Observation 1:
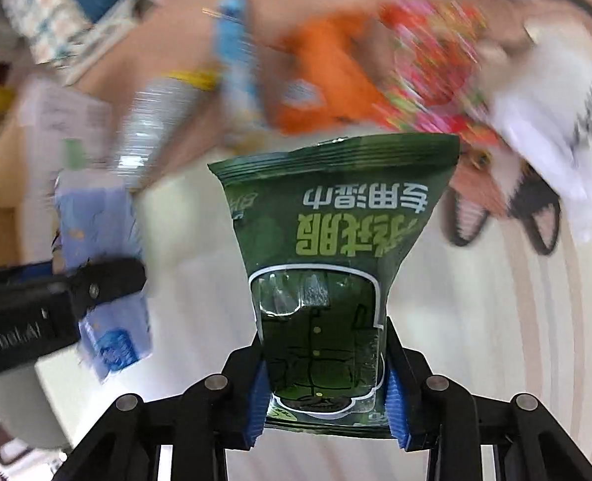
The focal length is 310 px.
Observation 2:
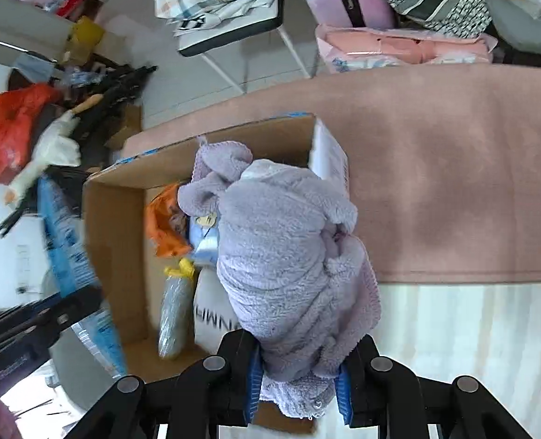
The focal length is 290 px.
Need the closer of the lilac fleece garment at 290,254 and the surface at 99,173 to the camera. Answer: The lilac fleece garment at 290,254.
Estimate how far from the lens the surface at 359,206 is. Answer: 28.2 cm.
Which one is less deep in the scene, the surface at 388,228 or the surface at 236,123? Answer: The surface at 388,228.
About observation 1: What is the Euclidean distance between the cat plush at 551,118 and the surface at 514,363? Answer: 13.5 cm.
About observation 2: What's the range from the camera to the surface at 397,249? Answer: 26.1 cm.
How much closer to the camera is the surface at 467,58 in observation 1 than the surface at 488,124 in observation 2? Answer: 9.5 cm.
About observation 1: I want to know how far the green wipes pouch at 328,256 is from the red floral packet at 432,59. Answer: 13.5 cm.
